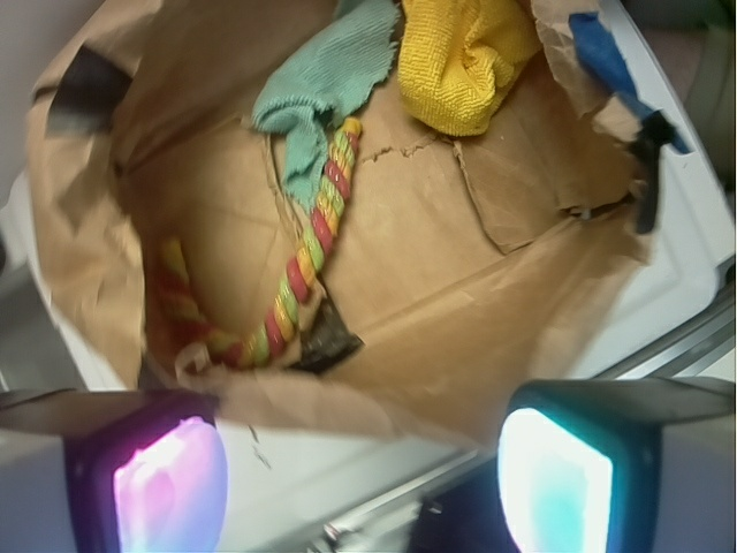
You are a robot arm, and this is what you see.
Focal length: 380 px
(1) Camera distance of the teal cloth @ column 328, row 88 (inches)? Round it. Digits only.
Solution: 9
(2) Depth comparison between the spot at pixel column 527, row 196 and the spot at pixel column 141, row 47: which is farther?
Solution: spot at pixel column 527, row 196
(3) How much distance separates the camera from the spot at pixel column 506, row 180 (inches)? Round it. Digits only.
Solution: 9
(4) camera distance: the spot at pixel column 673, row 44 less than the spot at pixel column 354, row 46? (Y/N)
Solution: N
